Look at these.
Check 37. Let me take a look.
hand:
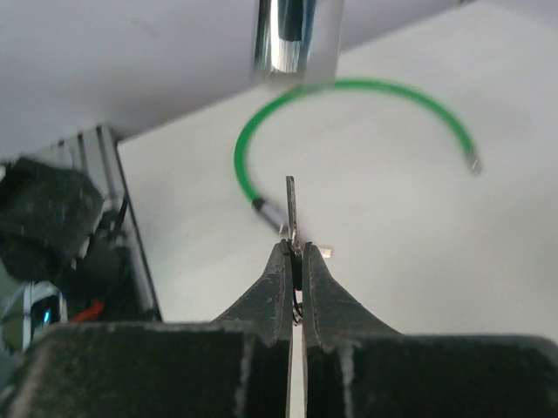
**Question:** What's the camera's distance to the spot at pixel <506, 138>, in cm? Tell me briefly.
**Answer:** Around 43.6 cm.

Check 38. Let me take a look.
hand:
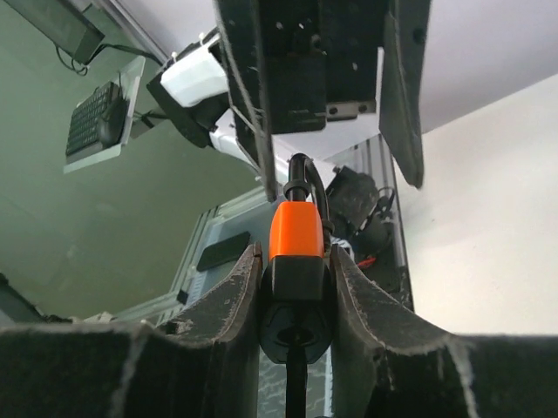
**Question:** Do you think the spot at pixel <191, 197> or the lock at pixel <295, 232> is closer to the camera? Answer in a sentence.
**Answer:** The lock at pixel <295, 232> is the nearer one.

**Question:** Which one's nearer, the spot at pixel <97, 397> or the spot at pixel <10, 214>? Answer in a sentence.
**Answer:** The spot at pixel <97, 397> is closest.

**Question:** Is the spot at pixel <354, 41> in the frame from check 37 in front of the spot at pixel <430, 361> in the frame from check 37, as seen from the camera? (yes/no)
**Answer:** no

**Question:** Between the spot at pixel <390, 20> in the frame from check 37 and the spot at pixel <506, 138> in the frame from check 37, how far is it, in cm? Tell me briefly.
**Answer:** approx 38.3 cm

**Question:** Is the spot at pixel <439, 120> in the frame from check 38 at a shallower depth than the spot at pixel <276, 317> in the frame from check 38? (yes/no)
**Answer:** no

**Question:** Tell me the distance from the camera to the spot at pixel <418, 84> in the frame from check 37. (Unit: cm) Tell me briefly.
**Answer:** 54.0 cm.

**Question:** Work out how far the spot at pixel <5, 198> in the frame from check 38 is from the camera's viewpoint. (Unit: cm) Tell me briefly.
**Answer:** About 143.9 cm.

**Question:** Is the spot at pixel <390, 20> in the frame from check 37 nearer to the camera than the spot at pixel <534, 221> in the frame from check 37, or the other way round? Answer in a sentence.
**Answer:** That would be the spot at pixel <534, 221> in the frame from check 37.

